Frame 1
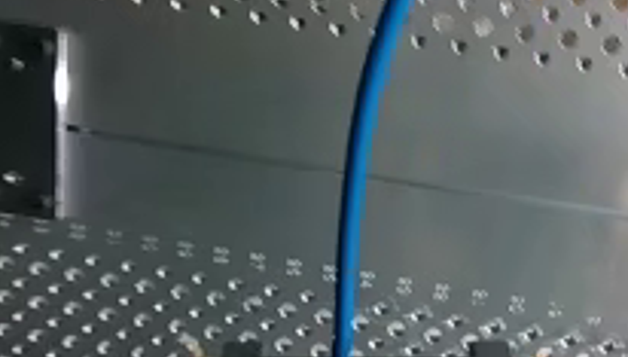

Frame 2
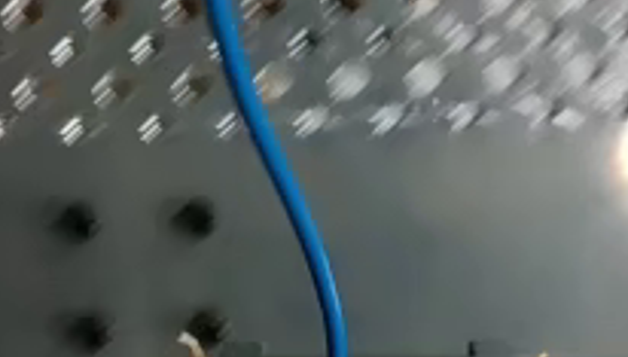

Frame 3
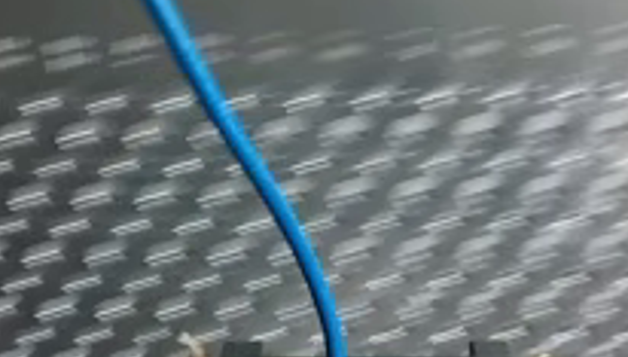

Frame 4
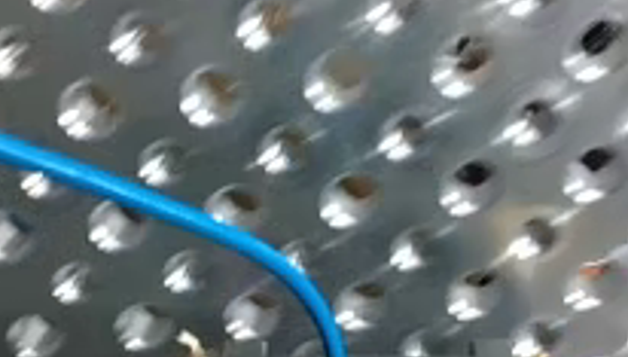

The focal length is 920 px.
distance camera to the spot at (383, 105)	5.8 inches
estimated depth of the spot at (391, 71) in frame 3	10.7 inches
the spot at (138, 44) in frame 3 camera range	10.8 inches
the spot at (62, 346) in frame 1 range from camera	20.5 inches
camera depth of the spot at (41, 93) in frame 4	5.9 inches
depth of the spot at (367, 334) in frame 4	6.4 inches
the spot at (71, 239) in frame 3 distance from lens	11.7 inches
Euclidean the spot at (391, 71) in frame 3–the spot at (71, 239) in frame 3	4.5 inches
